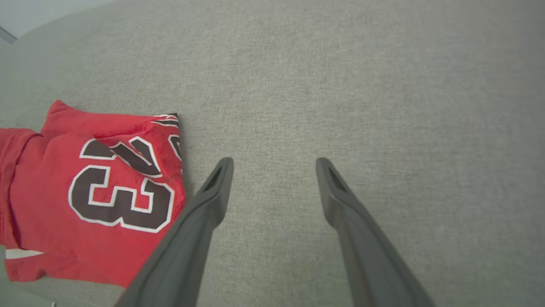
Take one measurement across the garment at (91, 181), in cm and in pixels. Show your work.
Physical span: about 16.4 cm
Opposite edges: (86, 280), (95, 113)
Apparent span = sqrt((95 - 86)^2 + (280 - 113)^2) = 167 px
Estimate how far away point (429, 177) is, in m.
0.149
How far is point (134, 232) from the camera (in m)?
0.156
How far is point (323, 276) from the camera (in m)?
0.143
